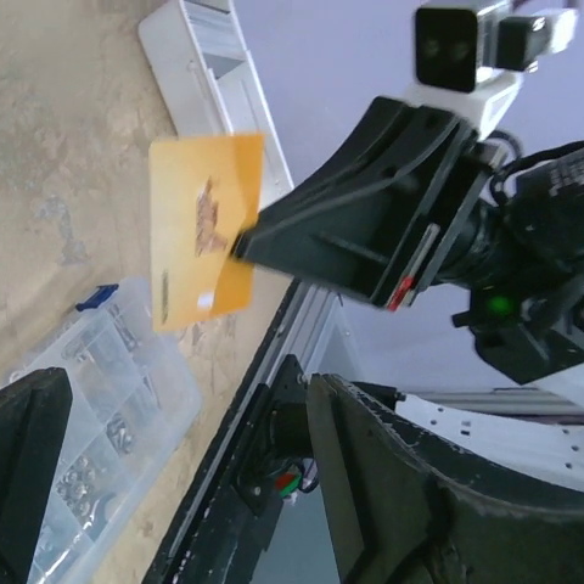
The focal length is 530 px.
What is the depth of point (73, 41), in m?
0.425
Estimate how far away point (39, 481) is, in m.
0.125
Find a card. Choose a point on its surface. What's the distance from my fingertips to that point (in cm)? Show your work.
Where the fingertips would meet: at (187, 381), depth ~ 14.8 cm
Card: at (205, 169), depth ~ 20.9 cm
Forward = object depth - fingertip depth = 20.9 - 14.8 = 6.1 cm
Right of the fingertips ~ 0.4 cm
Down from the fingertips ~ -7.4 cm
Distance = sqrt(forward**2 + right**2 + down**2) = sqrt(6.1**2 + 0.4**2 + (-7.4)**2) = 9.6 cm
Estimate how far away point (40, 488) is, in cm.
12.6
